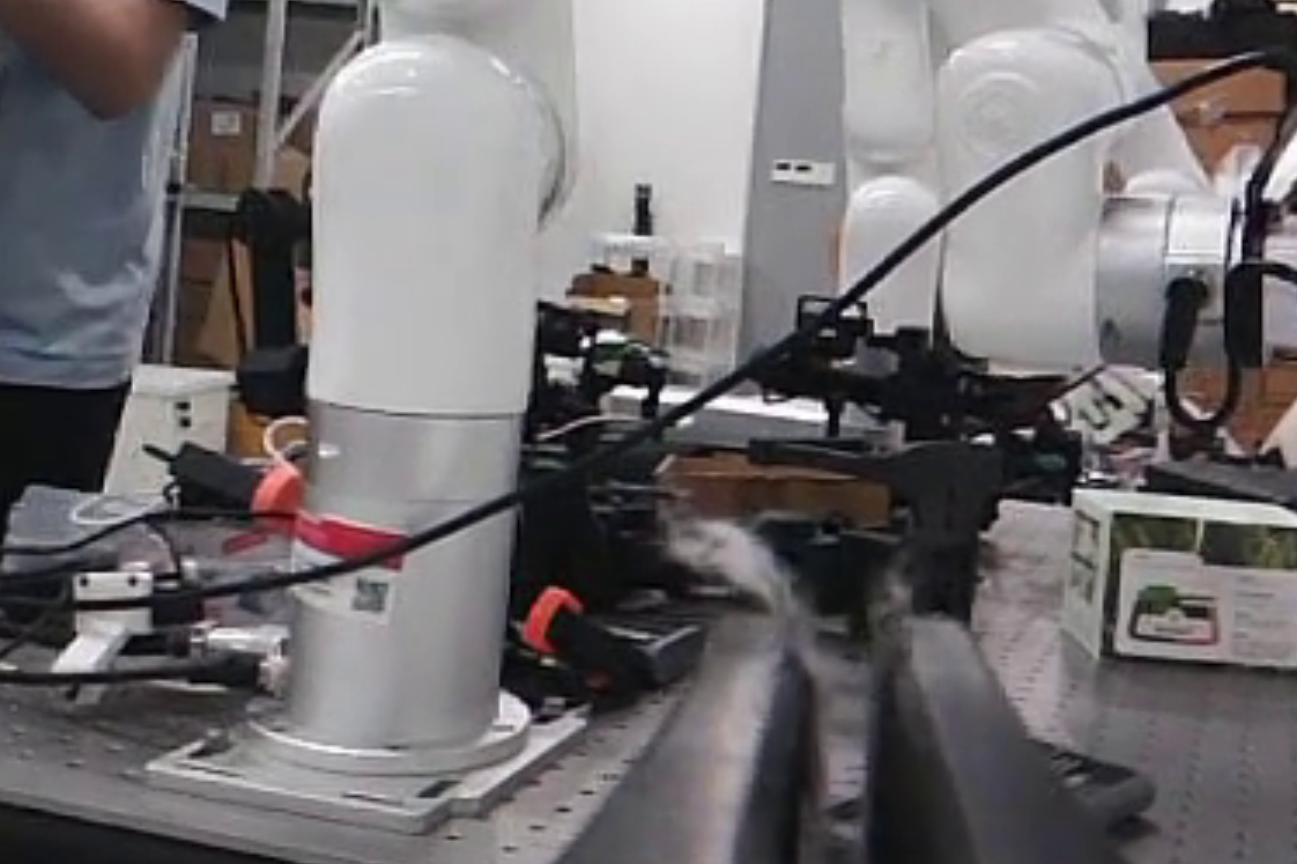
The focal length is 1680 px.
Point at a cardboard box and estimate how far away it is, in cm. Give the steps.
Position in the image: (1184, 581)
Opposite edges: (1189, 661), (1202, 502)
Size in the image = √((1202 − 1189)² + (661 − 502)²) = 160 px
Real size ≈ 10.4 cm
Depth = focal length × real size / size in the image = 1680 × 10.4 / 160 = 109.2 cm
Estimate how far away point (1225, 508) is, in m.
1.150
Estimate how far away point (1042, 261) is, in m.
0.740
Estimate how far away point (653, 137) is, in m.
5.748
